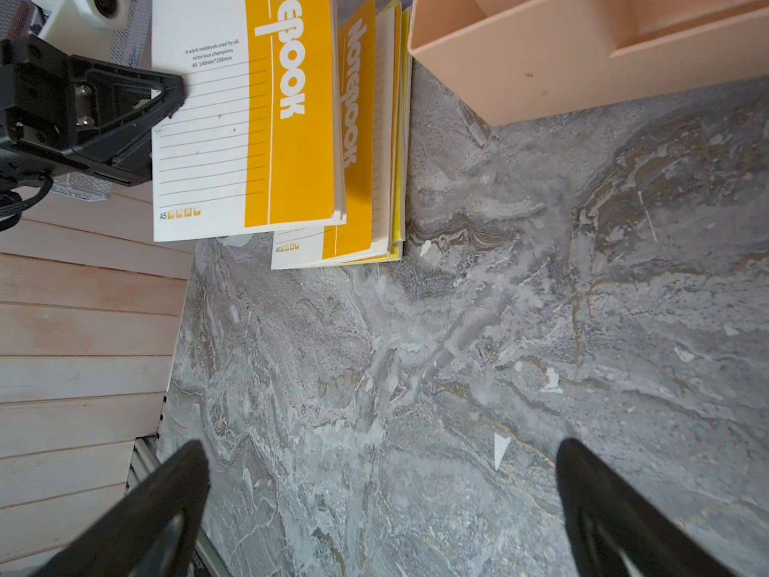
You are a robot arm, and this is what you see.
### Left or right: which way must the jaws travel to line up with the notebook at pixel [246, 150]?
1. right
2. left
2

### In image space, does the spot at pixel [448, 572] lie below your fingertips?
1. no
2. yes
2

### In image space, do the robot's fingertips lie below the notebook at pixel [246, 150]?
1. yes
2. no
1

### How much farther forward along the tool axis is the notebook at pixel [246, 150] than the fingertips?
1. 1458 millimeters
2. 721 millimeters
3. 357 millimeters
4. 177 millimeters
4

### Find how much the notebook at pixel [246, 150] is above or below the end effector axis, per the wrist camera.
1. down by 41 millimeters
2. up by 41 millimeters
2

